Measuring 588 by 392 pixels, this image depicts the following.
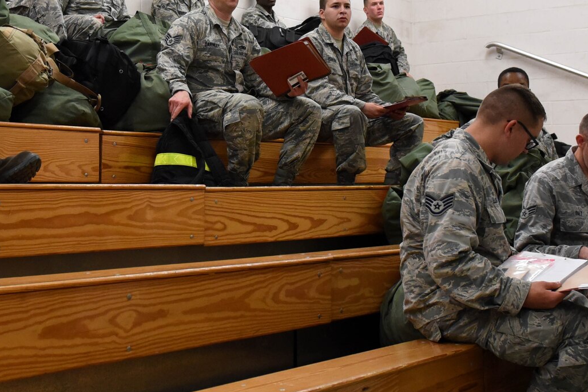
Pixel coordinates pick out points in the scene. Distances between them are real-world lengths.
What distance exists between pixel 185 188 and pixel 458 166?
100cm

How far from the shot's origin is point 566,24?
706cm

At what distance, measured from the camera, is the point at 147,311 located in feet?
6.83

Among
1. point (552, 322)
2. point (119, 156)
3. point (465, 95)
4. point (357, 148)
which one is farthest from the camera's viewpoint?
point (465, 95)

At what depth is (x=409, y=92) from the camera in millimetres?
6019

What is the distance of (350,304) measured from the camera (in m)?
2.78

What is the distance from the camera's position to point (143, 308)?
2.07m

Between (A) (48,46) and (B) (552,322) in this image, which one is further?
(A) (48,46)

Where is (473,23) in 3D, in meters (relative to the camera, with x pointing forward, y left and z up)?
(7.48, -1.52, 1.48)

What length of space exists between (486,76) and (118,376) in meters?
5.87

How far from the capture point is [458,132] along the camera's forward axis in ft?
8.05

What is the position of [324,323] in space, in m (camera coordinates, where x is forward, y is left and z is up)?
(2.76, -0.09, -0.40)

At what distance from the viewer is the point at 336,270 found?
8.93 feet

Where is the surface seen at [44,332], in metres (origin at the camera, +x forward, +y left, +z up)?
(1.84, 0.54, -0.29)

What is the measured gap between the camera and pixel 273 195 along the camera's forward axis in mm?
3242

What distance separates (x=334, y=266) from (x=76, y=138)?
3.51 ft

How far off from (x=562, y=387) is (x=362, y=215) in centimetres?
139

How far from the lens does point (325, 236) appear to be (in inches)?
135

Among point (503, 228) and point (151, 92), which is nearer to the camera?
point (503, 228)

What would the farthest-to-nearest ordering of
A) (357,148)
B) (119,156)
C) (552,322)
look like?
(357,148), (119,156), (552,322)

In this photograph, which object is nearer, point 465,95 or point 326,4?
point 326,4

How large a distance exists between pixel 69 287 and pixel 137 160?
1493 millimetres

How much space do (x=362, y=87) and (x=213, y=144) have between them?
1.07 meters
